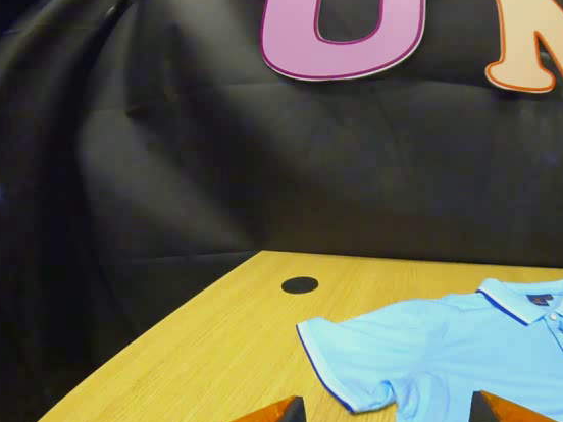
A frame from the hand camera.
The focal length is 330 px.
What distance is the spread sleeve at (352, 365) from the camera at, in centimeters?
24.8
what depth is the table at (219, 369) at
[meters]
0.270
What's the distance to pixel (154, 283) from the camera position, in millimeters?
631
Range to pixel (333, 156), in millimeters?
509
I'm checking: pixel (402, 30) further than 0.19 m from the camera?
yes
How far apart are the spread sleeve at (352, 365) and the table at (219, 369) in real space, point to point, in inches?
4.9
